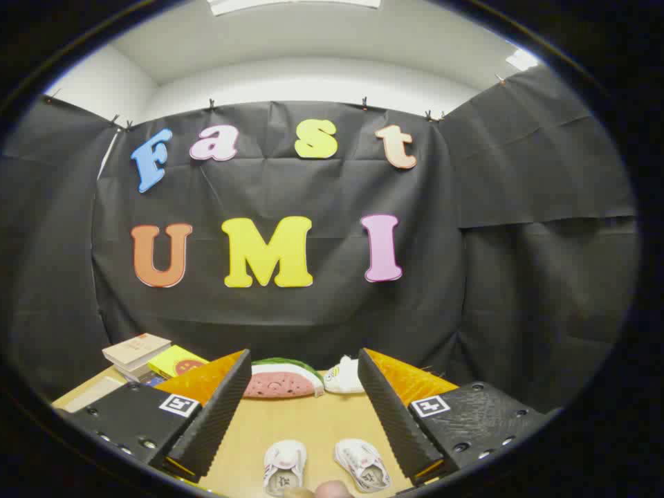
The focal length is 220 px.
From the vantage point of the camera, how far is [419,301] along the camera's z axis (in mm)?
934

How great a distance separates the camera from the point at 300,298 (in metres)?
0.845

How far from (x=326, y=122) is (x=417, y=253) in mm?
816

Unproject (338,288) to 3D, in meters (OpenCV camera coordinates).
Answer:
(0.027, 0.176, 0.868)

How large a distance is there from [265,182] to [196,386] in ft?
2.901

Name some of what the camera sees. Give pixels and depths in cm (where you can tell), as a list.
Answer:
- yellow book (177, 362): 50.4 cm
- small white plush (344, 377): 55.6 cm
- watermelon-slice plush (281, 379): 52.1 cm
- wooden table (306, 422)

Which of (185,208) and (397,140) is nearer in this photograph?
(185,208)

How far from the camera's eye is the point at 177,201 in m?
0.770

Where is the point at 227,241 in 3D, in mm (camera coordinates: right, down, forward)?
(-408, -35, 812)

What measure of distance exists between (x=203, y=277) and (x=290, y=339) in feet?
1.512

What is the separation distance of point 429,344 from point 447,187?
89.1cm

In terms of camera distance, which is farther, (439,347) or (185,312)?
(439,347)

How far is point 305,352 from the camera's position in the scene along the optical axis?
32.59 inches

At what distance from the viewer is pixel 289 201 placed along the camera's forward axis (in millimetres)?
855

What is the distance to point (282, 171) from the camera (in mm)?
854

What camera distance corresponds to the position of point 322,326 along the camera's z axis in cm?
84.6

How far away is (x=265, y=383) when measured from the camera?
0.503 m
